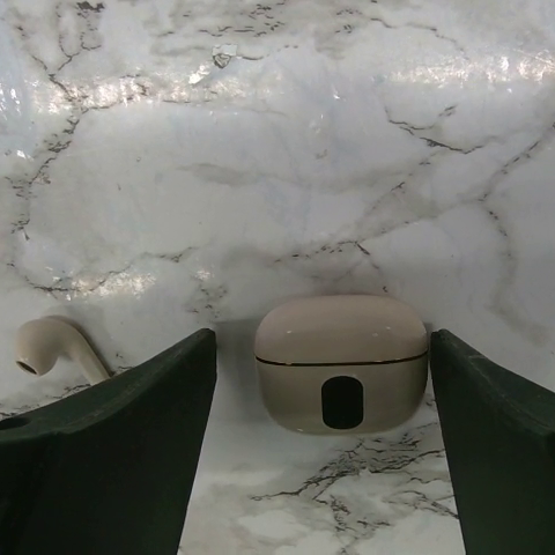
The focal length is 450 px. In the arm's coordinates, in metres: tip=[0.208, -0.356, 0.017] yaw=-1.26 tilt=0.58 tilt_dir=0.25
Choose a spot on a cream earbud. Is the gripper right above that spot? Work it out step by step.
Cream earbud: pixel (45, 338)
Going straight down, the gripper lands at: (323, 340)
Offset right in the image ≈ -0.088 m
Offset up in the image ≈ 0.003 m
Image right, in the arm's axes = (cos(yaw), sin(yaw)) = (cos(-1.26), sin(-1.26)) = (0.306, -0.952)
Image up, in the arm's axes = (-sin(yaw), cos(yaw)) = (0.952, 0.306)
Move = offset right × image right + offset up × image up = -0.088 × (0.306, -0.952) + 0.003 × (0.952, 0.306) = (-0.024, 0.085) m
Goal = tip + move = (0.208, -0.356) + (-0.024, 0.085) = (0.184, -0.271) m
Length of the move = √((-0.024)² + 0.085²) = 0.088 m
Lined up (within 0.02 m)? 0.088 ≥ 0.02, so no
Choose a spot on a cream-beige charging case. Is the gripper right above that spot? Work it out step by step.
Cream-beige charging case: pixel (341, 359)
Going straight down, the gripper lands at: (323, 340)
Offset right in the image ≈ 0.005 m
Offset up in the image ≈ 0.003 m
Image right, in the arm's axes = (cos(yaw), sin(yaw)) = (cos(-1.26), sin(-1.26)) = (0.306, -0.952)
Image up, in the arm's axes = (-sin(yaw), cos(yaw)) = (0.952, 0.306)
Move = offset right × image right + offset up × image up = 0.005 × (0.306, -0.952) + 0.003 × (0.952, 0.306) = (0.004, -0.004) m
Goal = tip + move = (0.208, -0.356) + (0.004, -0.004) = (0.212, -0.360) m
Length of the move = √(0.004² + (-0.004)²) = 0.006 m
Lined up (within 0.02 m)? 0.006 < 0.02, so yes
